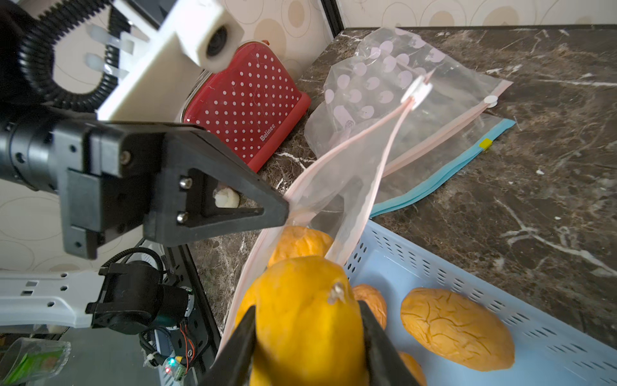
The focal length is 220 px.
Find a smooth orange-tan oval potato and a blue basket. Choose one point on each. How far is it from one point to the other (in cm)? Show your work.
Smooth orange-tan oval potato: pixel (453, 326), depth: about 19.7 cm
Blue basket: pixel (562, 357), depth: about 18.3 cm
Offset across the image: about 8.6 cm
Depth offset = 19.7 - 18.3 = 1.4 cm
Straight-line distance = sqrt(offset across the image^2 + depth offset^2) = sqrt(8.6^2 + 1.4^2) = 8.7 cm
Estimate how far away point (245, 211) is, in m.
0.15
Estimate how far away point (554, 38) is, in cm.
33.4
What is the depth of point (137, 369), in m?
0.41
